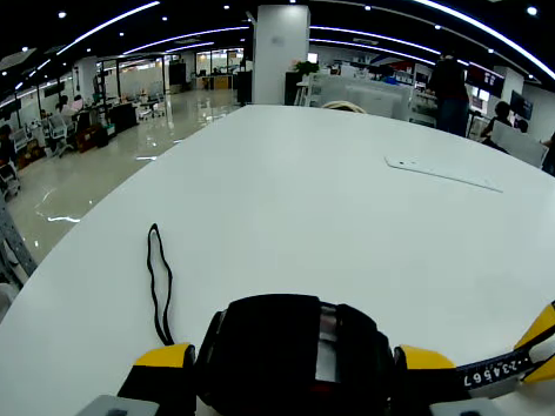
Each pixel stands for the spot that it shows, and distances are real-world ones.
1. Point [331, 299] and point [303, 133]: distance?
18.8 in.
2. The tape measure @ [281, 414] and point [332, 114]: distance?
35.3 in.
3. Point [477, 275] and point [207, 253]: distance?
10.8 in.
